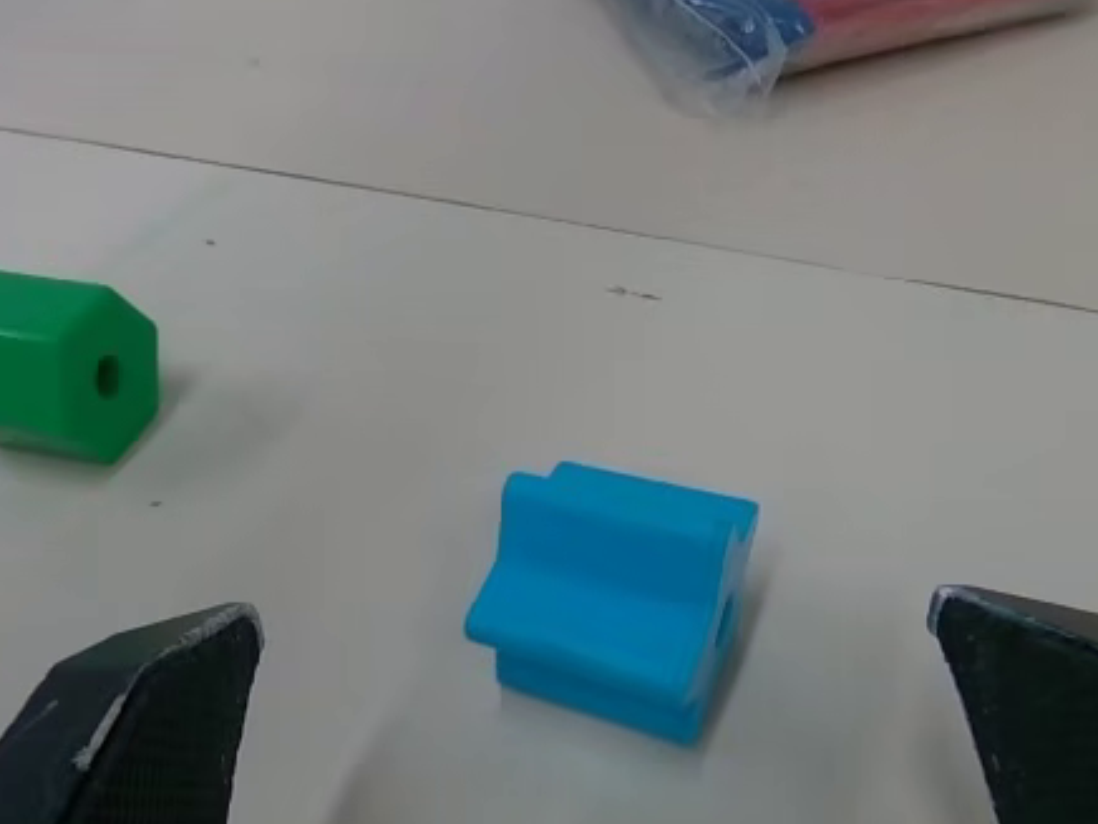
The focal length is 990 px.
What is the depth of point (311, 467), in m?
0.18
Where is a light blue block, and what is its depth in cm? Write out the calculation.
Position in the image: (613, 598)
Edge pixels: (576, 706), (643, 479)
Size in the image = sqrt((643 - 576)**2 + (706 - 479)**2) = 237 px
Actual size ~ 3.2 cm
Depth = focal length * actual size / size in the image = 990 * 3.2 / 237 = 13.4 cm
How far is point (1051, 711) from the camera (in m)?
0.08
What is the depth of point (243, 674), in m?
0.10
